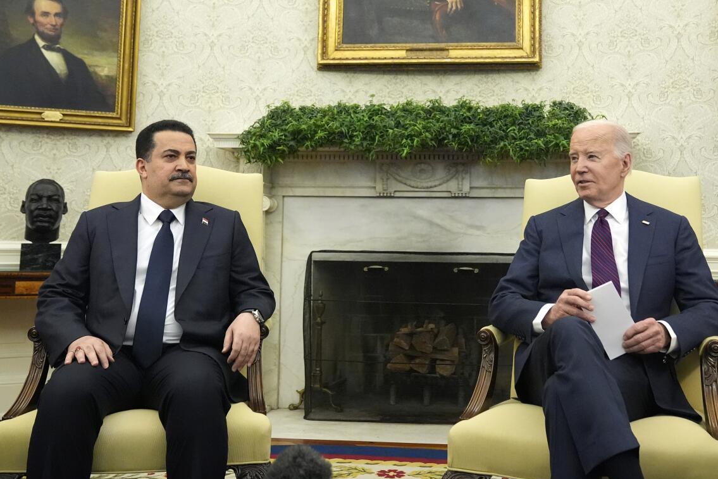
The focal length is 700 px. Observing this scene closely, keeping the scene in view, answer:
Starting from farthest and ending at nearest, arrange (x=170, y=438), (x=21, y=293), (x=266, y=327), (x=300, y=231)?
1. (x=300, y=231)
2. (x=21, y=293)
3. (x=266, y=327)
4. (x=170, y=438)

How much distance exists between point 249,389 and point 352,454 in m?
1.35

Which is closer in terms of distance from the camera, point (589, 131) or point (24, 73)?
point (589, 131)

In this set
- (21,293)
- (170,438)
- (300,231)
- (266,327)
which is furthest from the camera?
(300,231)

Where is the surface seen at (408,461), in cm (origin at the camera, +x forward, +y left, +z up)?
(341, -24, -108)

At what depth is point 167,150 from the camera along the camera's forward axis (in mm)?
2611

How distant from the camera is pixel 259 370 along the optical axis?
2.39m

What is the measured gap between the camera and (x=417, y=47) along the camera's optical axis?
181 inches

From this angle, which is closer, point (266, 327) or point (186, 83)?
point (266, 327)

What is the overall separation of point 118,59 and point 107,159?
67 centimetres

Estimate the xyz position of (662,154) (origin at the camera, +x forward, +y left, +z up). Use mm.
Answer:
(4459, -1928, 543)

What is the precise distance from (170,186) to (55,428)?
97cm

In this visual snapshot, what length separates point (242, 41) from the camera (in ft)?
15.7

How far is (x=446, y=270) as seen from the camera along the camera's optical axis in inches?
175

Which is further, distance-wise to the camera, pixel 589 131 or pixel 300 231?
pixel 300 231

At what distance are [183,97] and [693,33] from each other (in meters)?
3.35

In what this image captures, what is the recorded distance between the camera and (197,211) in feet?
8.68

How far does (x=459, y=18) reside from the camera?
15.1ft

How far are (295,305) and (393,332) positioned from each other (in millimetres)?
691

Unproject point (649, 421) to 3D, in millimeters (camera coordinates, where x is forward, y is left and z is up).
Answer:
(2042, -849, -530)

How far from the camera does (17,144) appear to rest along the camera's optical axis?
4614 mm

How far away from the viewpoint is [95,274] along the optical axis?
247 centimetres

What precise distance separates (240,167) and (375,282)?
1194 millimetres
